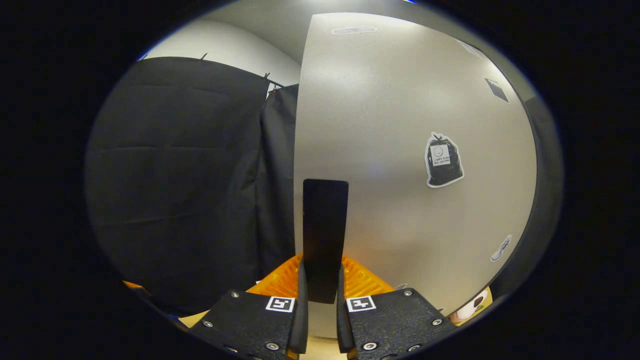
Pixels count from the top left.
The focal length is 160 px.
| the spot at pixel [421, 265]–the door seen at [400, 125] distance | 0.160 m. |
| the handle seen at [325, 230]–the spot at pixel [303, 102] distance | 0.141 m. |
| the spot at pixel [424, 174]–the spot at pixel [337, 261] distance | 0.110 m. |
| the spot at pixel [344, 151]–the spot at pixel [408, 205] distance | 0.079 m. |
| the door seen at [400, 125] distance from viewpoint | 0.119 m. |
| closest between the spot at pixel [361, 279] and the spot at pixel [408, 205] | The spot at pixel [361, 279]. |
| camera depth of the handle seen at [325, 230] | 0.112 m. |
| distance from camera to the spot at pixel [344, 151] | 0.139 m. |
